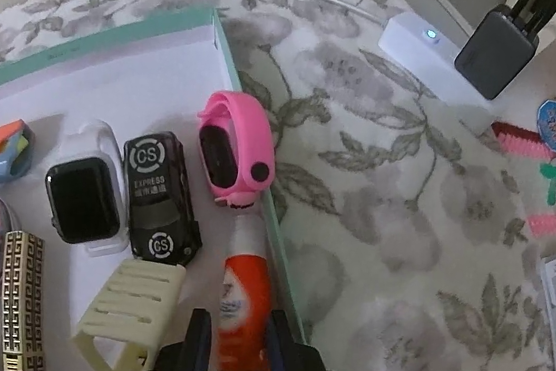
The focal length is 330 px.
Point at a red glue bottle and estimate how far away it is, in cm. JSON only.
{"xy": [245, 298], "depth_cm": 13.2}
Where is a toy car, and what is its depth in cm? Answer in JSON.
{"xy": [163, 227], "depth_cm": 14.8}
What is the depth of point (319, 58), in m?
0.21
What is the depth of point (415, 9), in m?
0.33
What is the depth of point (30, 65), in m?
0.19
